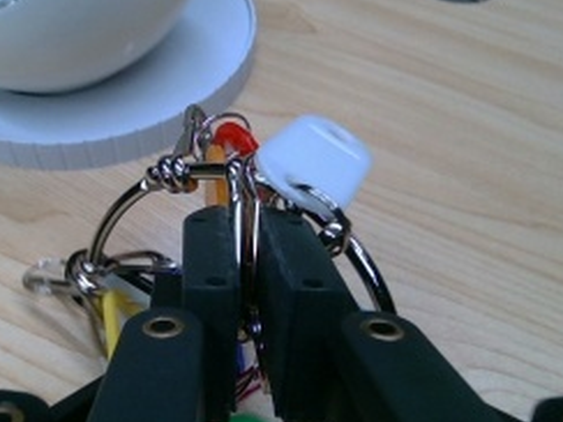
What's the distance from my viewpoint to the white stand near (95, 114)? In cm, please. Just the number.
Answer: 19.7
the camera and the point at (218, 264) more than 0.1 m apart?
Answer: No
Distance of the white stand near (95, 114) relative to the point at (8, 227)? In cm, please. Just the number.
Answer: 5.7
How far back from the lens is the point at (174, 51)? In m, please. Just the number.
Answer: 0.225
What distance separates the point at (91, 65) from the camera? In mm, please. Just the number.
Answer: 175
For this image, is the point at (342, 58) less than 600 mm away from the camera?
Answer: Yes
